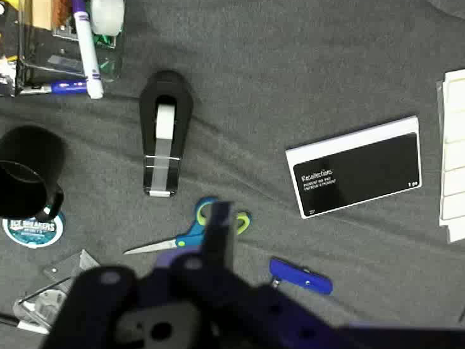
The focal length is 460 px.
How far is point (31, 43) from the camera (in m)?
0.51
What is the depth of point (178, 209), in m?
0.70
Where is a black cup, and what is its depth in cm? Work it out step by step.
Position in the image: (15, 187)
Edge pixels: (15, 219), (21, 126)
Apparent span = sqrt((21 - 15)^2 + (219 - 126)^2) = 93 px
Actual span: about 11.7 cm
Depth = focal length * actual span / apparent span = 460 * 11.7 / 93 = 57.9 cm
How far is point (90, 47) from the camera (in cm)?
49.1
